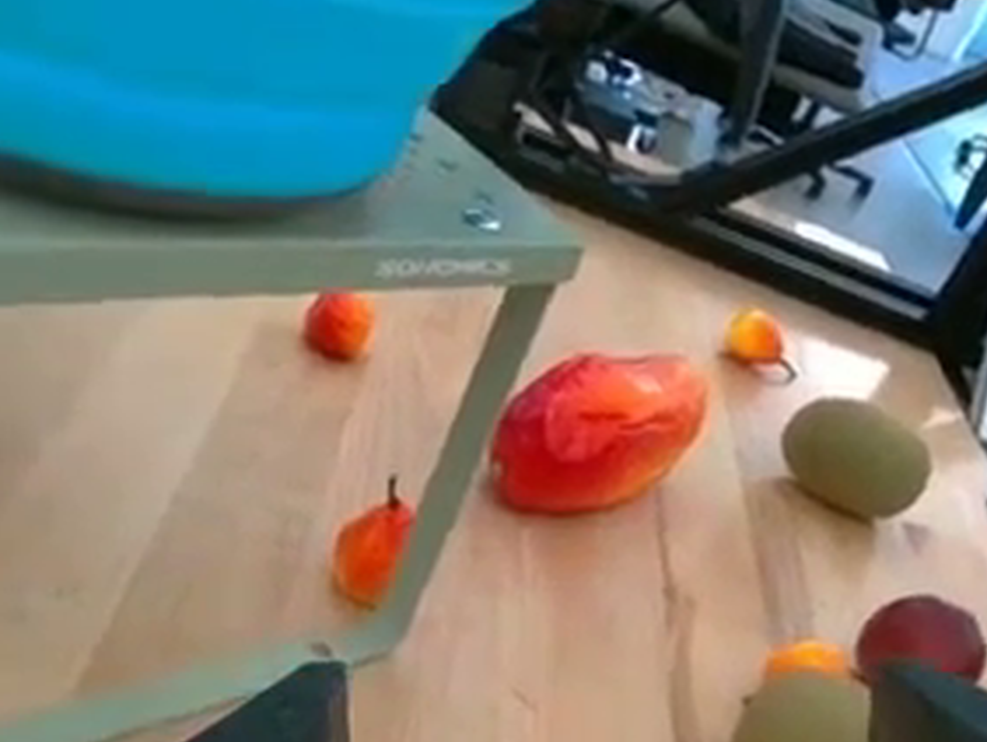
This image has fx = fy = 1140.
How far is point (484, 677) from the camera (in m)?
0.375
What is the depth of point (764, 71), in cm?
40.9
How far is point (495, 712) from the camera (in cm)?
36.6
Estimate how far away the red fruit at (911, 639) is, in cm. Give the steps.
True size ≈ 4.4 cm
Opposite edges: (858, 641), (980, 637)
Apparent size = √((980 − 858)² + (641 − 637)²) = 122 px
Depth = focal length × true size ÷ apparent size = 1140 × 4.4 ÷ 122 = 41.1 cm
